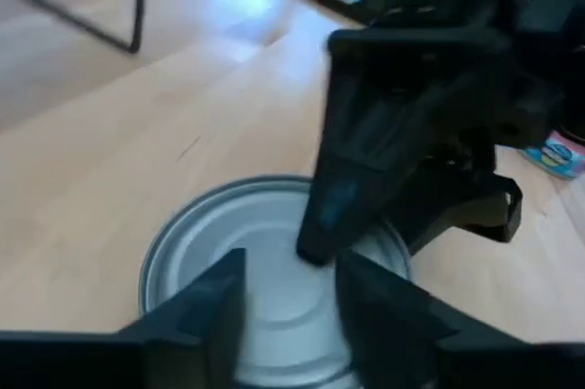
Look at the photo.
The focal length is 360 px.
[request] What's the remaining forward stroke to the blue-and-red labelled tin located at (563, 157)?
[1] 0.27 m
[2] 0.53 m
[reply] [1] 0.27 m
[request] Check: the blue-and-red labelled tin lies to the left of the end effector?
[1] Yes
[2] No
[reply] [2] No
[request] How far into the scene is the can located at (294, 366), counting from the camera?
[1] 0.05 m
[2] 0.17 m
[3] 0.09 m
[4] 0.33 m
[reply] [3] 0.09 m
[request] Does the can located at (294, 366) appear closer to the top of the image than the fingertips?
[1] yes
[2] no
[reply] [2] no
